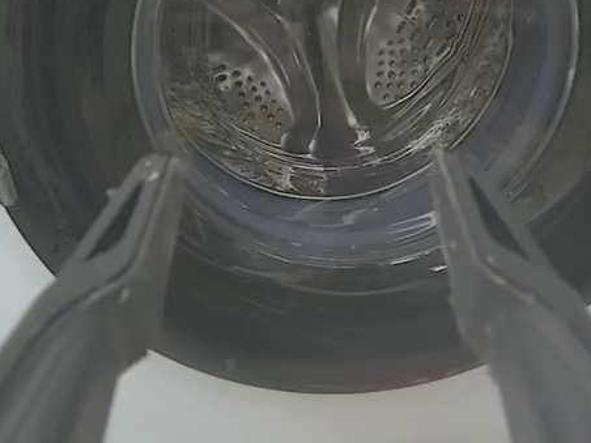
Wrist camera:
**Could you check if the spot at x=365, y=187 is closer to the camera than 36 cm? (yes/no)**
no

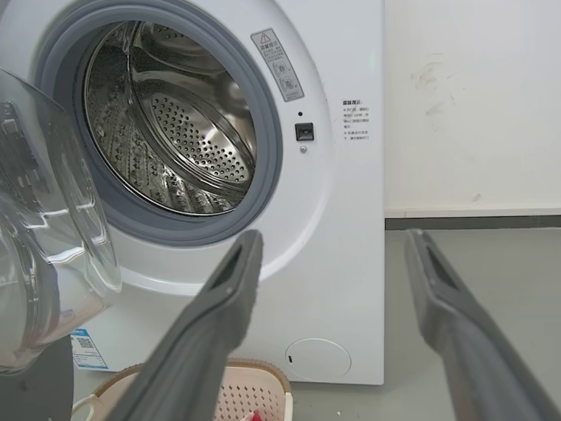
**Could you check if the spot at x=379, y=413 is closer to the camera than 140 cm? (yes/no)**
yes

